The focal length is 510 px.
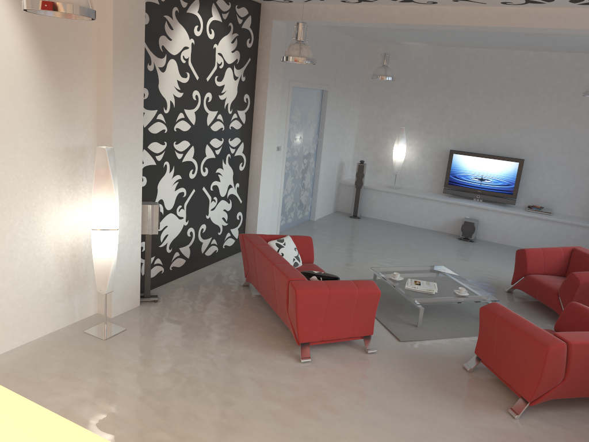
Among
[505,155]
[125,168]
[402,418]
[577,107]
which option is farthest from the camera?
[505,155]

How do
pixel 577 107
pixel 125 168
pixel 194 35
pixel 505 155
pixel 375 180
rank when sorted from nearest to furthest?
pixel 125 168 < pixel 194 35 < pixel 577 107 < pixel 505 155 < pixel 375 180

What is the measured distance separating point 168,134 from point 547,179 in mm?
7239

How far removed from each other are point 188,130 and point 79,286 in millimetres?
2175

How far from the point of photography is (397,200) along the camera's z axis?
1032cm

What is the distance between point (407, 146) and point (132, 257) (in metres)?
6.95

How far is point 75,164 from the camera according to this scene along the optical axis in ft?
15.4

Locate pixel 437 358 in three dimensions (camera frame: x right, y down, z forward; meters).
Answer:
(1.41, 1.35, 5.02)

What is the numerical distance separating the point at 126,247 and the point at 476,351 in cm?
360

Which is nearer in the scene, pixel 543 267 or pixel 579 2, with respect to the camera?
pixel 579 2

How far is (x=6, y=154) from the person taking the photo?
4080 mm

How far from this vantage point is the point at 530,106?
9451 millimetres

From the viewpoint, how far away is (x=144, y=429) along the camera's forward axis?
3.62 meters

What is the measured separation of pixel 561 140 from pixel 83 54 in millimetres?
8280

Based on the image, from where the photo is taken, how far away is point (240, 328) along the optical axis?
525 cm

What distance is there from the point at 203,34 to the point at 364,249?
13.8ft

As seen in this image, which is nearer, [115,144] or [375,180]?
[115,144]

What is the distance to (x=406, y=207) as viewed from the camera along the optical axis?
10.3 meters

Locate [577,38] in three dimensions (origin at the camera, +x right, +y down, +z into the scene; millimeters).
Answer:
(4063, -2611, 7316)

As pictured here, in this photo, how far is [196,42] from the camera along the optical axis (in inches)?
230

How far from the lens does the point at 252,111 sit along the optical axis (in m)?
7.19

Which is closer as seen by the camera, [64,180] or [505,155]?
[64,180]

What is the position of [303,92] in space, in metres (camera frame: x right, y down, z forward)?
(0.16, -2.19, 8.70)
